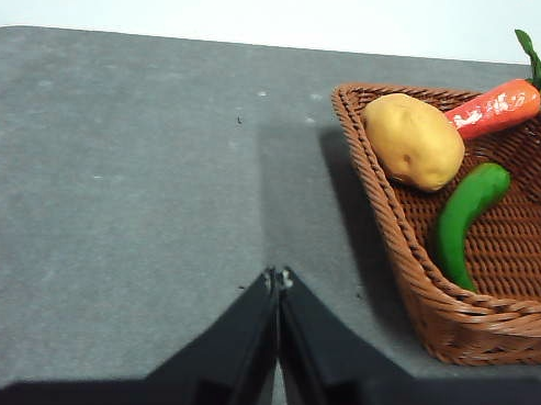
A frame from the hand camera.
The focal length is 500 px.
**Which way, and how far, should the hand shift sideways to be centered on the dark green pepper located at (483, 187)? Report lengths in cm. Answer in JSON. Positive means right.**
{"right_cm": 14.8}

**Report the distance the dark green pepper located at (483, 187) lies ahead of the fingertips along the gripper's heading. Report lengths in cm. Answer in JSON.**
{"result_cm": 22.2}

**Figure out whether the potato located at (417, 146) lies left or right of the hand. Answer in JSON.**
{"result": "right"}

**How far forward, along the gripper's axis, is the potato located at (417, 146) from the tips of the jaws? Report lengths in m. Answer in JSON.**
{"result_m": 0.241}

